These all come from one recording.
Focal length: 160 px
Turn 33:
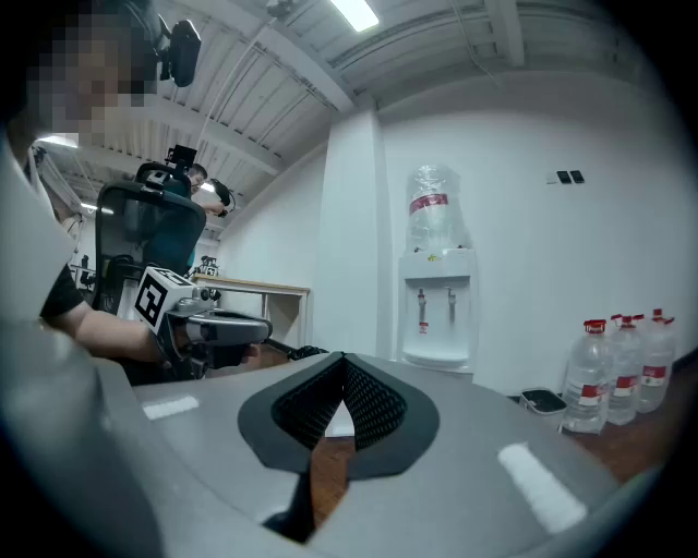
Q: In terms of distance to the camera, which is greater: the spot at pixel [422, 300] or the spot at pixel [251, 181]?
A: the spot at pixel [251, 181]
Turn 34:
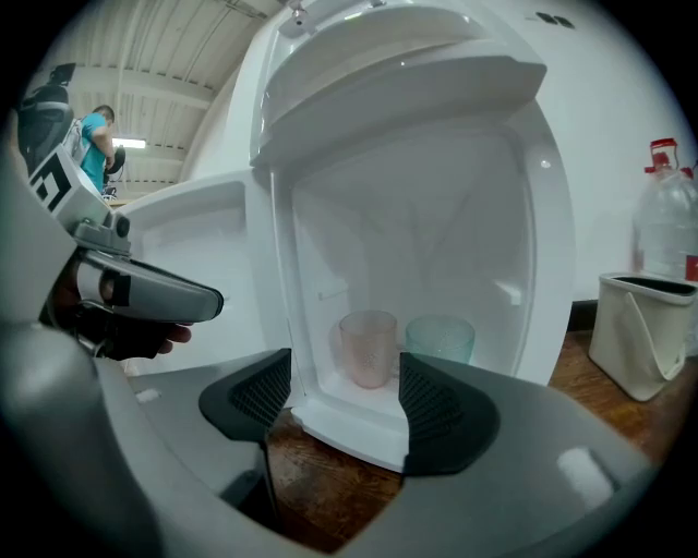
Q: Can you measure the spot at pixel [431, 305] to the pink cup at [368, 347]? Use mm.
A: approx. 152 millimetres
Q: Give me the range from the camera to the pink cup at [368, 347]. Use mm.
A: approx. 194 millimetres
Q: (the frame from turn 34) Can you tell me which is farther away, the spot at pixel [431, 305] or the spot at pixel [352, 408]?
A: the spot at pixel [431, 305]
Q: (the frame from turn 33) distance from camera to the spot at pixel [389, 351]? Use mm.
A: approx. 1042 millimetres
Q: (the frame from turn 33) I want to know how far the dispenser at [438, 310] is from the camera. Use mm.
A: approx. 581 millimetres
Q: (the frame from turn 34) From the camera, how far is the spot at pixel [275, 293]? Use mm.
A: approx. 194 millimetres
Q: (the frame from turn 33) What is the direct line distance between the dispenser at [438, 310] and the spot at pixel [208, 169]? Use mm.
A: approx. 4135 millimetres
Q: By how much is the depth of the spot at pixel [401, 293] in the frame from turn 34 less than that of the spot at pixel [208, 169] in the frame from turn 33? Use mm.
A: 1995 millimetres
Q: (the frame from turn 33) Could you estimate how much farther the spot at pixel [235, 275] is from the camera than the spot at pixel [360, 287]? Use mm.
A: approx. 2243 millimetres
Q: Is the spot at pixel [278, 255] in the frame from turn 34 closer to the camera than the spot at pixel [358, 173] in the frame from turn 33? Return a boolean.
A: true
